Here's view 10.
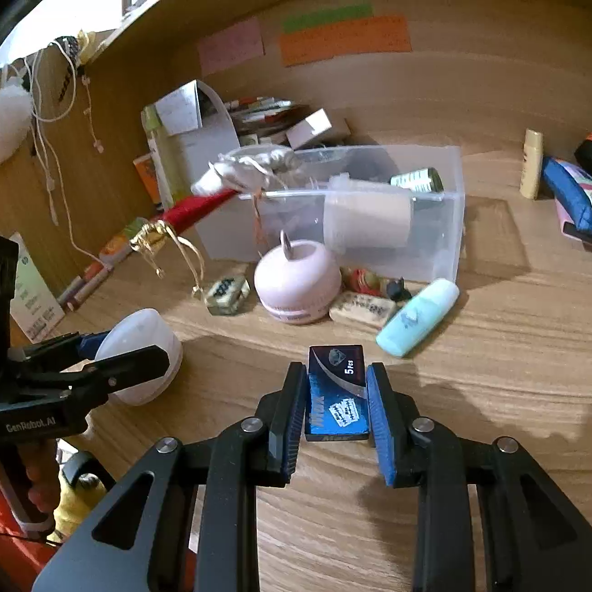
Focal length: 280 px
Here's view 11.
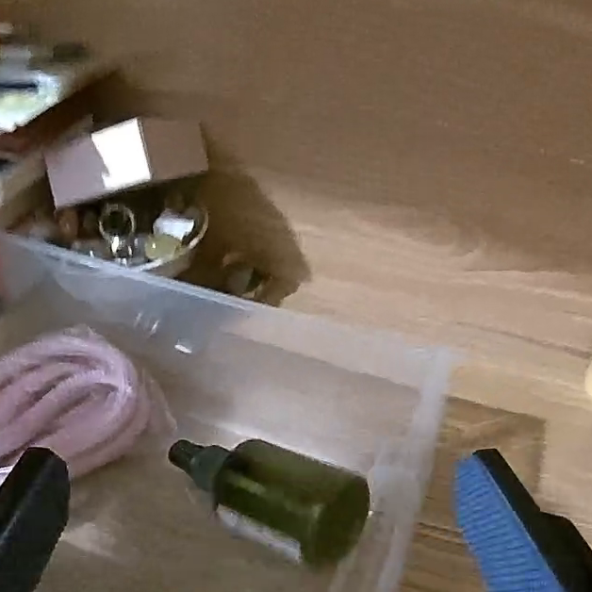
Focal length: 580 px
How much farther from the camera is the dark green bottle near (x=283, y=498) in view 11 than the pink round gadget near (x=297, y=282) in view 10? 2.8 cm.
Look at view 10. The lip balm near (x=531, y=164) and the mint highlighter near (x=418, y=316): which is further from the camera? The lip balm.
